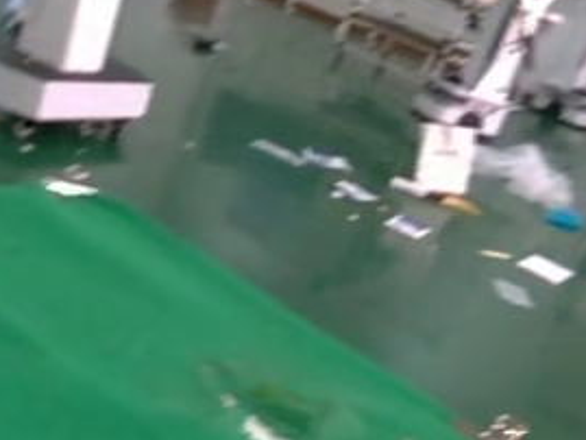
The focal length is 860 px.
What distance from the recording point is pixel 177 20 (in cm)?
602.6

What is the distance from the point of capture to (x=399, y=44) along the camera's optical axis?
692.7 cm

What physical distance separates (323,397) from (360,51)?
20.863 feet

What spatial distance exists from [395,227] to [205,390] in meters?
2.939

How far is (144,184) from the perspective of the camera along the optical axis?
122.86 inches

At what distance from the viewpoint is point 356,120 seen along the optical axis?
5063mm

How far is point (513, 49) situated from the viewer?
538.5 centimetres

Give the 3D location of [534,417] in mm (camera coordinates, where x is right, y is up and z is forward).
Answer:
(686, -568, 2508)

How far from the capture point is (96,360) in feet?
2.159

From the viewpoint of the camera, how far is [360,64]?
6498mm

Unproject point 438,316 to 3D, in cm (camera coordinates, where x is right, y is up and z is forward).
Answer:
(47.6, -32.5, 289.6)

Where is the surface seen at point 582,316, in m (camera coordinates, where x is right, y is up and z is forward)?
(1.079, -0.370, 3.338)

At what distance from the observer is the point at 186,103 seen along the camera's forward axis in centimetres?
425.8

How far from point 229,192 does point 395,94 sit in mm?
2932

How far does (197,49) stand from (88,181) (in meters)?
2.615

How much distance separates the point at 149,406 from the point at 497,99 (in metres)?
5.176

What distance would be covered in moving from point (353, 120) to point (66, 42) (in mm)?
2341

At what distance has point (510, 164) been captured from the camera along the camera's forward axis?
16.703 feet
